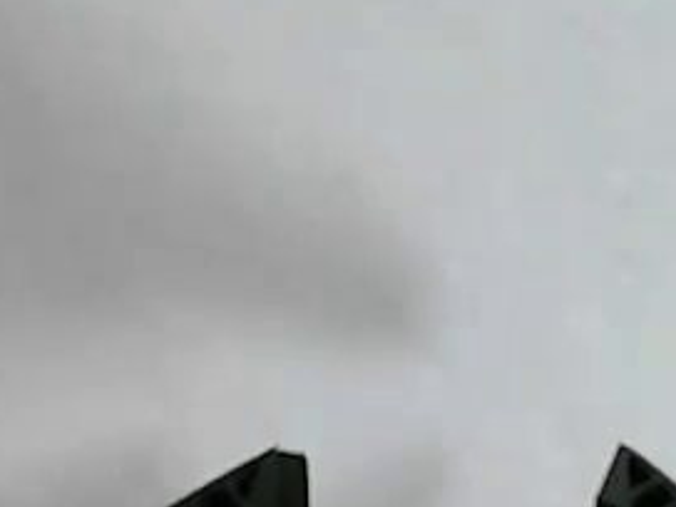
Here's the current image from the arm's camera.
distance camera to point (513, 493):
156mm
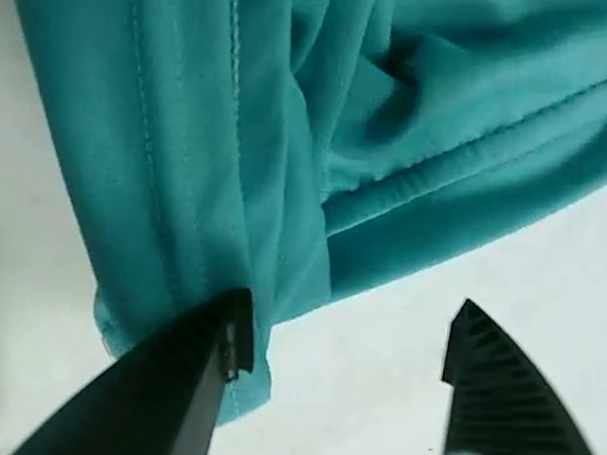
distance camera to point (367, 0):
127mm
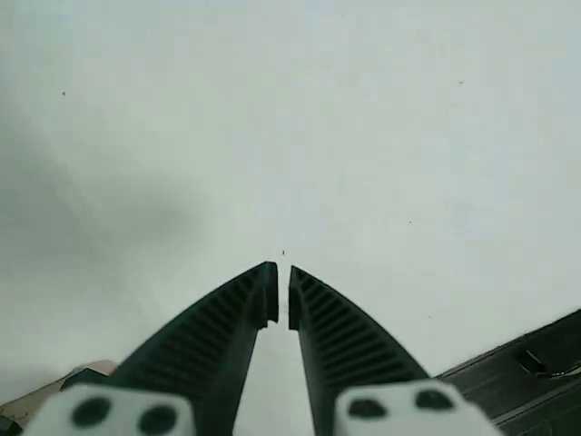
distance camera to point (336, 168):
178mm
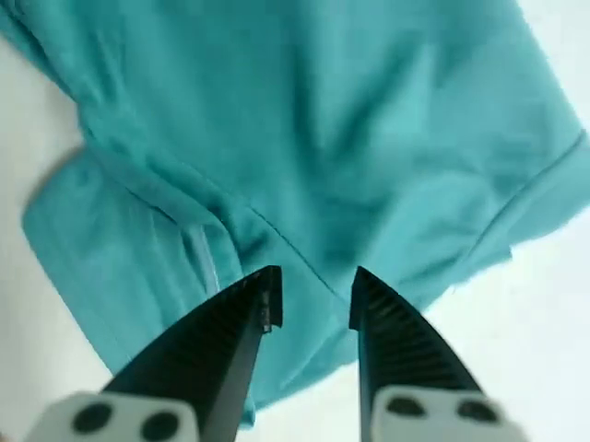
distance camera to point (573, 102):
179mm
